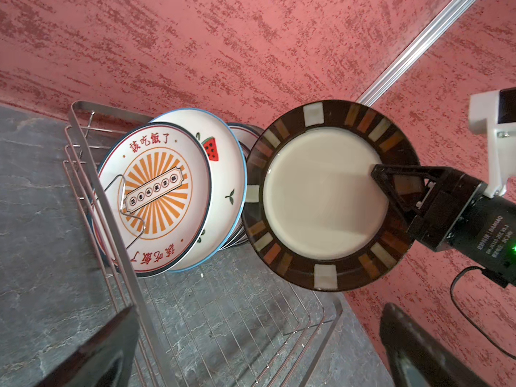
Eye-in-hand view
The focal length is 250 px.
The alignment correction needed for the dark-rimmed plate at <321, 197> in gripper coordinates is 0.085 m to the right and 0.077 m down.
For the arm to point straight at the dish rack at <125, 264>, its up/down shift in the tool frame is 0.078 m down.
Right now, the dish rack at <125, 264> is 0.179 m from the gripper tips.
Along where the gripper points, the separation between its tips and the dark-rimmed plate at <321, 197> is 0.217 m.
